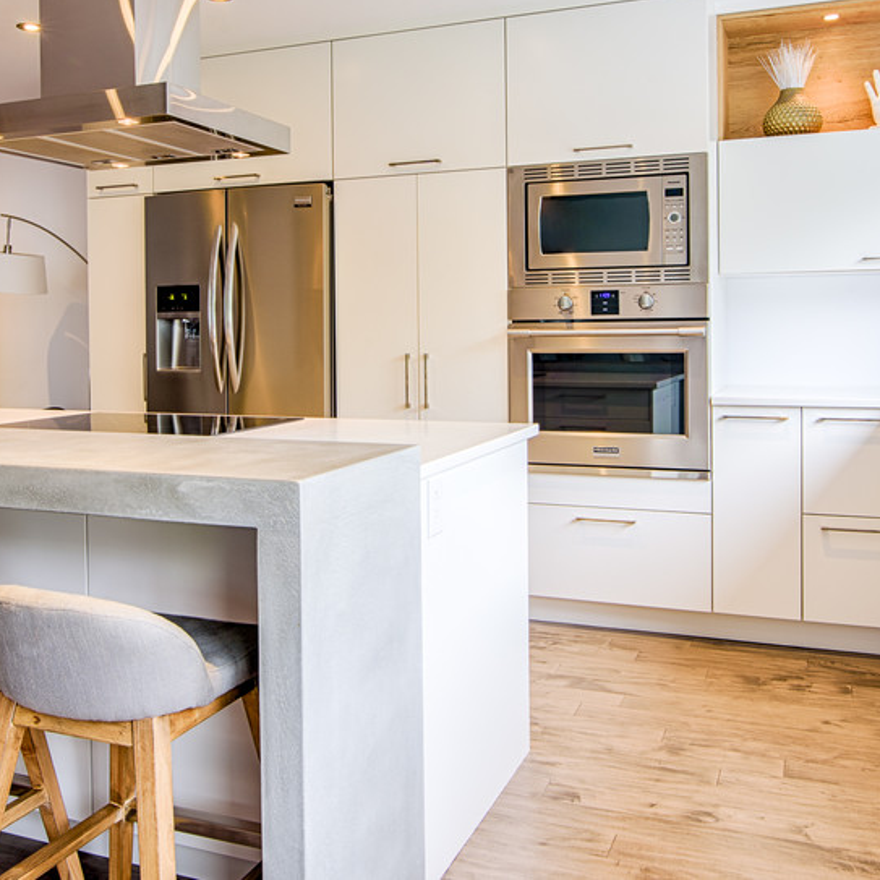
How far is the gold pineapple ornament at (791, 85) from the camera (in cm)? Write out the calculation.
Edge pixels: (786, 41), (793, 134)
Actual size ≈ 33.8 cm
Size in pixels = √((793 - 786)² + (134 - 41)²) = 93 px
Focal length ≈ 970 px
Depth = focal length × actual size / size in pixels = 970 × 33.8 / 93 = 352.5 cm
